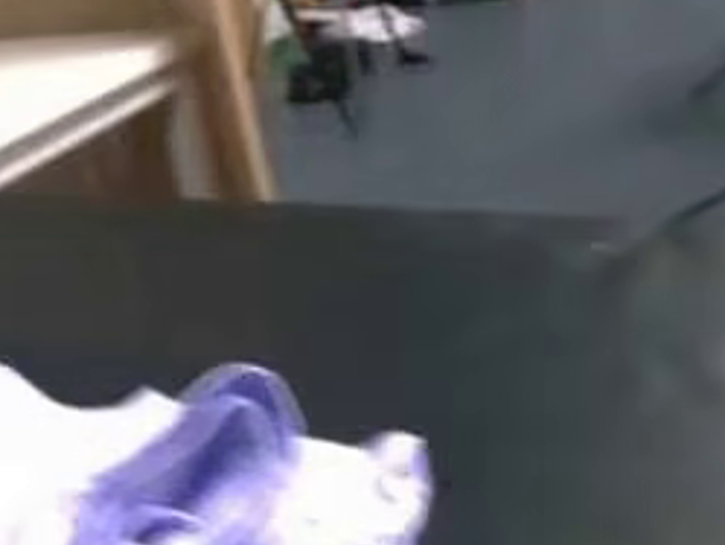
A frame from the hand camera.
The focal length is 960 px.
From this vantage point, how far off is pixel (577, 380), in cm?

Somewhere near 41.2 cm.

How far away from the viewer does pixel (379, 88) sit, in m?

Approximately 3.861 m.

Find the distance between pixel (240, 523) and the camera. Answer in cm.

The depth is 28.8 cm.

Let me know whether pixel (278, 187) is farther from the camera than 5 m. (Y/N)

N.

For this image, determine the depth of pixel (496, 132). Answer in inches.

126.0 in or so.

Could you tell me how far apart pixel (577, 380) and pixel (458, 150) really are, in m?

roughly 2.740 m

